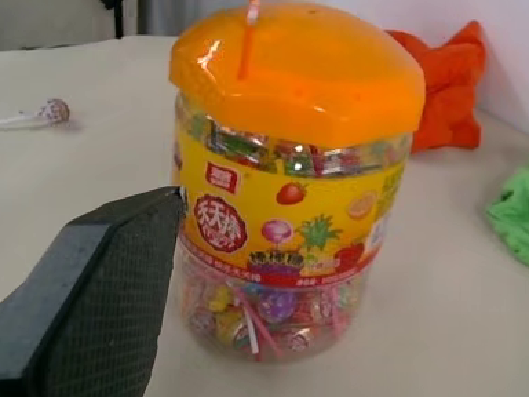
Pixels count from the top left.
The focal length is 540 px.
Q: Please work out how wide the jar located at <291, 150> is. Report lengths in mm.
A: 129 mm
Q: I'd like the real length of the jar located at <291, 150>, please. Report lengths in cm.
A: 22.7 cm
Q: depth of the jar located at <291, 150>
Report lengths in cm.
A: 27.9 cm
